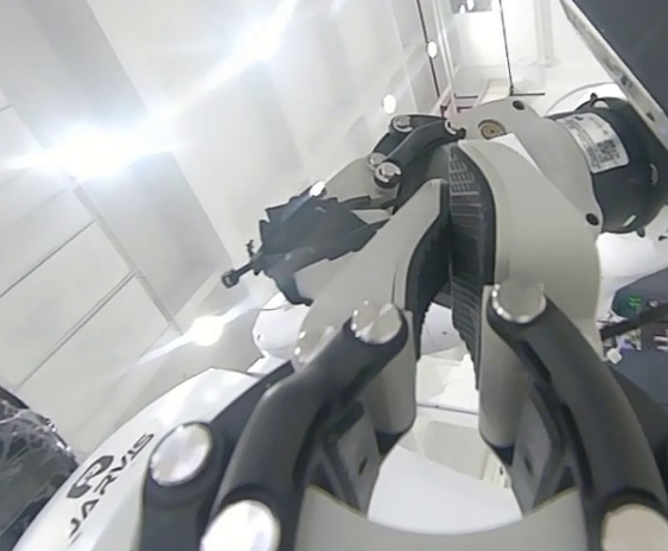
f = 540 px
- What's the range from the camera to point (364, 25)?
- 5249 millimetres or so.
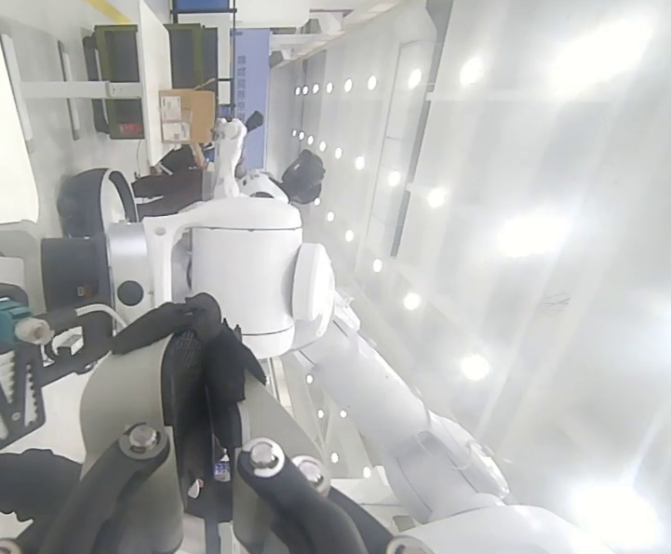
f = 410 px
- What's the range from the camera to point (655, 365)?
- 3995 millimetres or so.
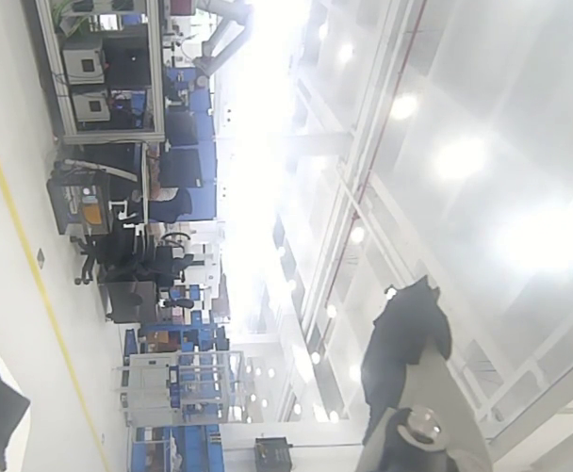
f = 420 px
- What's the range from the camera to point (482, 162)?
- 5676 millimetres or so.
